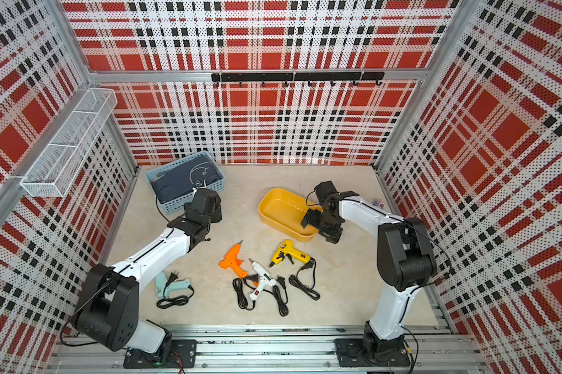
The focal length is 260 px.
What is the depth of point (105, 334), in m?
0.430
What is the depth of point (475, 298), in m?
0.763
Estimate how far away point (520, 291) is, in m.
0.637
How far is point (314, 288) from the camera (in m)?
0.864
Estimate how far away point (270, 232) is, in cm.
101.5
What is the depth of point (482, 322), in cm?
74.3
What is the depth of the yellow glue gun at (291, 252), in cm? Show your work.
Endpoints: (290, 240), (292, 265)
True span ≈ 9.2 cm
Apparent span = √((292 − 290)² + (265 − 240)²) = 25 px
Depth = focal length × true span ÷ apparent span = 260 × 9.2 ÷ 25 = 95.7 cm
